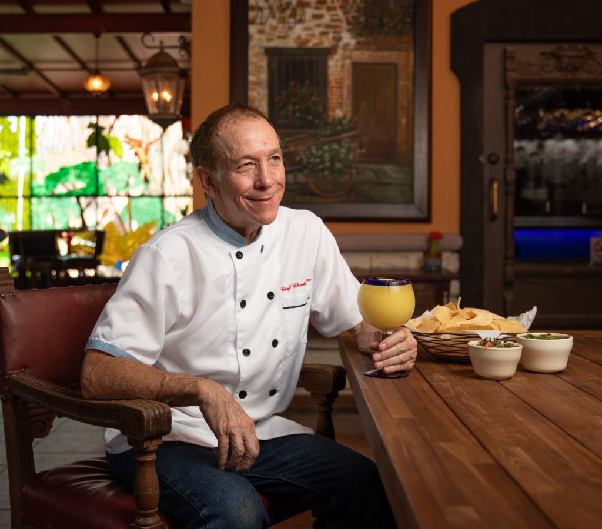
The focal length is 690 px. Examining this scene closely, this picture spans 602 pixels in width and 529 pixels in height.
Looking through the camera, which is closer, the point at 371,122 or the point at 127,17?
the point at 371,122

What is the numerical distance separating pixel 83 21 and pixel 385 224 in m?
5.03

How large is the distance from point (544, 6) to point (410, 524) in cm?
402

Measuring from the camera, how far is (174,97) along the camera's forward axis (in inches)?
189

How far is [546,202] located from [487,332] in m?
3.15

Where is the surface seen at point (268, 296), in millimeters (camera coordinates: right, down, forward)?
(-80, 78, 1698)

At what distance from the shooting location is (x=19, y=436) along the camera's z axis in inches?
63.8

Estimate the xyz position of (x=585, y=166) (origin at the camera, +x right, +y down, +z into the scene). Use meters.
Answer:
(1.82, -0.62, 4.43)

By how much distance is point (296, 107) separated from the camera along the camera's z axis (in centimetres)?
409

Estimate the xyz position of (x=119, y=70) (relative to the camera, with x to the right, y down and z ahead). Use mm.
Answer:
(-2712, -2905, 10375)

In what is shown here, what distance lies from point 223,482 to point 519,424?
0.60m

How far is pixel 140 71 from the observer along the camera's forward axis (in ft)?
15.8

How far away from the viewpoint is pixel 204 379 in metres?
1.37

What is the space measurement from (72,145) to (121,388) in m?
11.6

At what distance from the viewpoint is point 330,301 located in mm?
1857

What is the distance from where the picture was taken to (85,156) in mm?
12016

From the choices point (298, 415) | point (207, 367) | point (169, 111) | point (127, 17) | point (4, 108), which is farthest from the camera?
point (4, 108)

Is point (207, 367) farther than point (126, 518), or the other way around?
point (207, 367)

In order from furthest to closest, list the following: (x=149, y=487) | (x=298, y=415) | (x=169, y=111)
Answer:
(x=169, y=111), (x=298, y=415), (x=149, y=487)

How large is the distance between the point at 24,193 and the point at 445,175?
9616mm

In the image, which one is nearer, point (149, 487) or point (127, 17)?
point (149, 487)

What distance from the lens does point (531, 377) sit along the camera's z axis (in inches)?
55.8

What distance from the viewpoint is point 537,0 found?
4098 mm
